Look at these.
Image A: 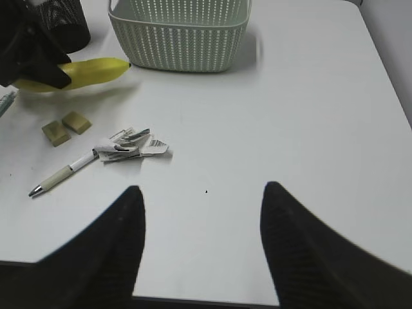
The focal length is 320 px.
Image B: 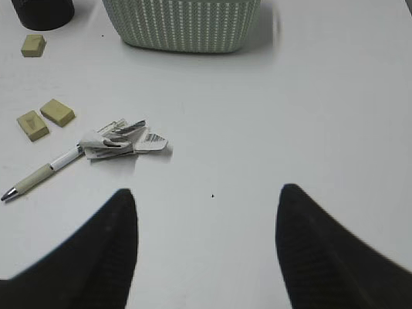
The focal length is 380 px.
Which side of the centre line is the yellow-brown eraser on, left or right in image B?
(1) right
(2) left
(2) left
